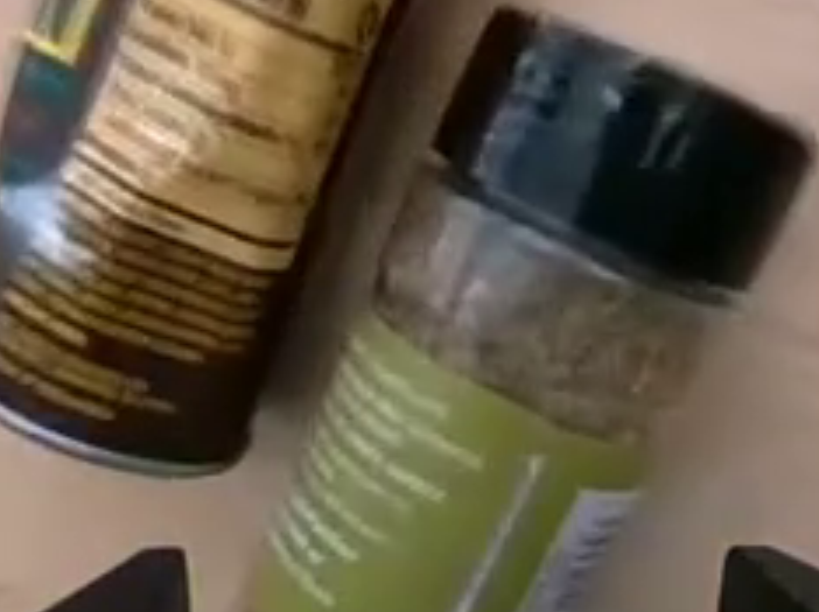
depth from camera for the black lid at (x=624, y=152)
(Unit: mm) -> approximately 128 millimetres
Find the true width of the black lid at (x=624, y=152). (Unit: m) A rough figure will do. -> approximately 0.02 metres
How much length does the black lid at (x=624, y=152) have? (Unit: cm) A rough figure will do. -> approximately 4 centimetres
